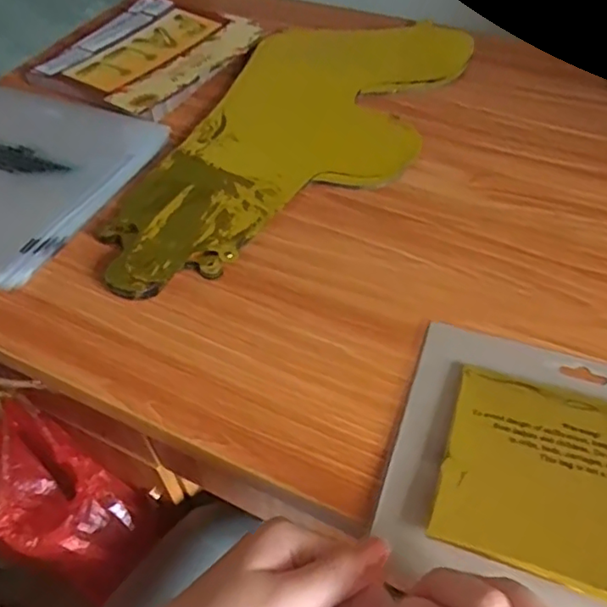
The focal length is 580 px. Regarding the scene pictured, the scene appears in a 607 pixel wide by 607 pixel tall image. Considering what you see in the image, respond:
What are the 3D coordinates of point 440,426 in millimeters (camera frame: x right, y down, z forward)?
(78, 70, 335)

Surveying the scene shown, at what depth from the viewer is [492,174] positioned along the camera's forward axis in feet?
1.552

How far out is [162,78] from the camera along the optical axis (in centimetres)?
57.6

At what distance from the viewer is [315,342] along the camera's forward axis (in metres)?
0.380

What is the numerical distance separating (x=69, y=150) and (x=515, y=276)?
376mm

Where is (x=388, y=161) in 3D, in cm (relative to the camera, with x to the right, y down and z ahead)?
(7.2, -12.0, 49.5)

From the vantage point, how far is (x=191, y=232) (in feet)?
1.433

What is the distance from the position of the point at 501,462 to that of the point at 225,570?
15.2 cm

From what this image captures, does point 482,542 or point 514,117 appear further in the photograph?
point 514,117

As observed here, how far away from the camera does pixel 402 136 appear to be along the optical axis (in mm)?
515

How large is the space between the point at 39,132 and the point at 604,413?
0.492 meters

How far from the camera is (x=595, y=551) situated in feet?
0.924

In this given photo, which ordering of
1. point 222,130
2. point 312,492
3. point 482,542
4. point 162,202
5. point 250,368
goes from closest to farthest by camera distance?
point 482,542
point 312,492
point 250,368
point 162,202
point 222,130

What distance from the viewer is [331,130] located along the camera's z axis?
0.527 metres

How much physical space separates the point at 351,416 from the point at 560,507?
0.390 feet

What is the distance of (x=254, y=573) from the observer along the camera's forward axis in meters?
0.268

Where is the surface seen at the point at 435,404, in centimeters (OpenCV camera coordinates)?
(7.8, 6.0, 34.6)

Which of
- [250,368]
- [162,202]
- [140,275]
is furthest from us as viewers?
[162,202]

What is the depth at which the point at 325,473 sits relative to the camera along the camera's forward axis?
324 mm

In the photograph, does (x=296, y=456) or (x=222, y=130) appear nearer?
(x=296, y=456)

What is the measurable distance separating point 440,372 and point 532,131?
0.273 m

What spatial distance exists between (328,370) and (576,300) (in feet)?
0.574

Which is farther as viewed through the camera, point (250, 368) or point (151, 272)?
point (151, 272)
